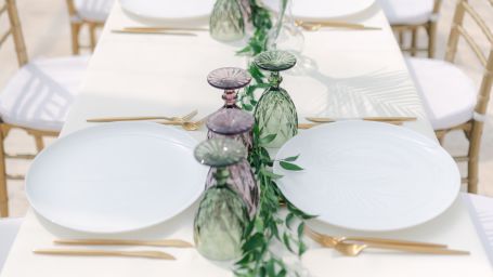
Question: Guess how far the gold knife near (105,253) is from the lens.
Answer: 148 centimeters

Question: What's the distance from my viewpoint to the white dinner plate near (370,175)?
Answer: 163 centimeters

Question: What is the distance between the camera and the green glass goblet near (220,202)?
Answer: 140 centimeters

Question: Tell me which of the white chair cushion near (443,91) and point (432,190) is more distant from the lens.
Answer: The white chair cushion near (443,91)

